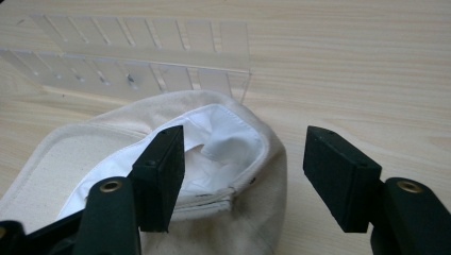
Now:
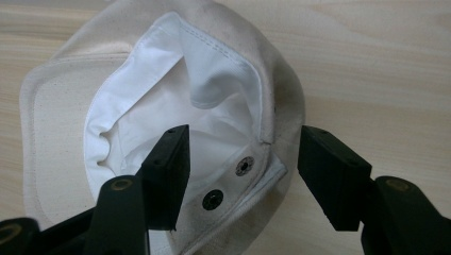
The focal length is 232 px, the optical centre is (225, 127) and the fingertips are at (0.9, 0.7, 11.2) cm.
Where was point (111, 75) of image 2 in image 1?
[124, 148]
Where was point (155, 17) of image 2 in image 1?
[188, 110]
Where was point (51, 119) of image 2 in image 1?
[52, 170]
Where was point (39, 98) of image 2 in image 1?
[55, 148]
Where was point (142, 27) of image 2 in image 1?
[169, 116]
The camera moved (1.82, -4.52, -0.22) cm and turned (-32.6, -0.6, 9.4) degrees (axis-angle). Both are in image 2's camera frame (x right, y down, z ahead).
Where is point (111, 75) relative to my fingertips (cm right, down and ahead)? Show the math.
In image 1: (124, 148)
Lens distortion: small
With the camera's turn undone = (124, 148) rotated by (32.6, 0.6, -9.4) degrees = (111, 27)
Parallax in y = 27 - 75 = -48 px
Pixels from centre = 27 - 127 = -100 px
Depth = (focal length * move down - pixels from centre * move ahead) / parallax = (232 * (-4.52) - (-100) * (-0.22)) / (-48) = (-1048.64 - 22) / (-48) = -1070.64 / (-48) = 22.3 cm
Right of the camera = (x - centre x) * depth / focal length = (111 - 225) * 22.3 / 232 = -11.0 cm
Down from the camera = (y - centre y) * depth / focal length = (75 - 127) * 22.3 / 232 = -5.0 cm
Offset = (right, down, depth) - fingertips = (-11.0, -5.0, 22.3) - (0.9, 0.7, 11.2) = (-11.9, -5.7, 11.1) cm
Between the fingers? no
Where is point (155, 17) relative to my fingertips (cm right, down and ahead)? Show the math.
In image 1: (188, 110)
Lens distortion: small
With the camera's turn undone = (188, 110) rotated by (32.6, 0.6, -9.4) degrees = (167, -37)
Parallax in y = -37 - 17 = -54 px
Pixels from centre = -37 - 127 = -164 px
Depth = (focal length * move down - pixels from centre * move ahead) / parallax = (232 * (-4.52) - (-164) * (-0.22)) / (-54) = (-1048.64 - 36.08) / (-54) = -1084.72 / (-54) = 20.1 cm
Right of the camera = (x - centre x) * depth / focal length = (155 - 225) * 20.1 / 232 = -6.1 cm
Down from the camera = (y - centre y) * depth / focal length = (17 - 127) * 20.1 / 232 = -9.5 cm
Offset = (right, down, depth) - fingertips = (-6.1, -9.5, 20.1) - (0.9, 0.7, 11.2) = (-7.0, -10.2, 8.9) cm
Between the fingers? no
